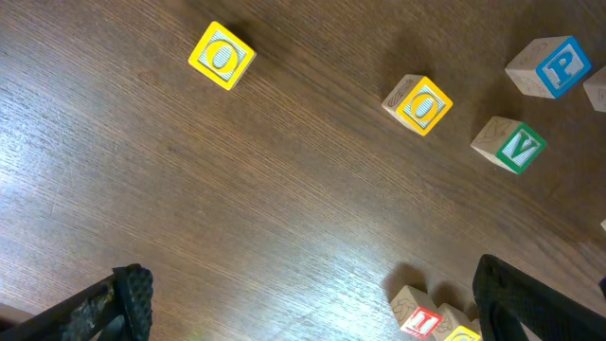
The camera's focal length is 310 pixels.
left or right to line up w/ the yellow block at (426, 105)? Right, I think.
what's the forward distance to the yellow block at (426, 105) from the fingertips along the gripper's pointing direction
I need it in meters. Around 0.141 m forward.
